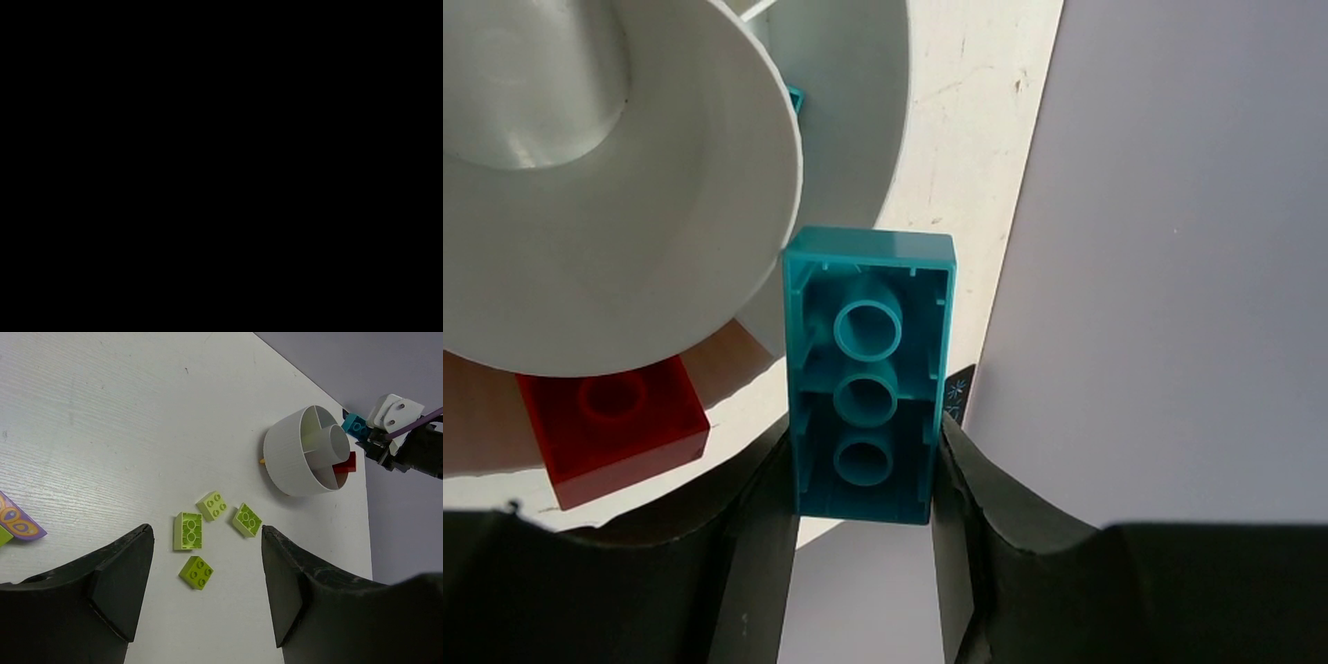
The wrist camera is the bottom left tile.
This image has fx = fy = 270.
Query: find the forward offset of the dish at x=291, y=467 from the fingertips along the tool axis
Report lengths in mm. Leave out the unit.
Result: 232
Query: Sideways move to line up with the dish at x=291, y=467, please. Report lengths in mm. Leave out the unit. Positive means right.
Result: 122
